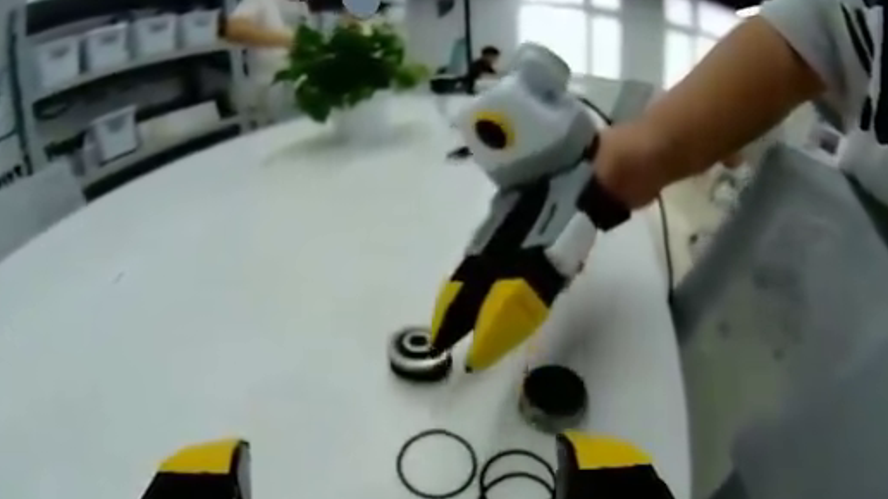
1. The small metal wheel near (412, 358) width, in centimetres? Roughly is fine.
4cm
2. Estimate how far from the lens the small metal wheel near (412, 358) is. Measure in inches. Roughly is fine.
9in
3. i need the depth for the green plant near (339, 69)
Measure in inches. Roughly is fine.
28in
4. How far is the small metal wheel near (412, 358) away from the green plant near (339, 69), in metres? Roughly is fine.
0.71m
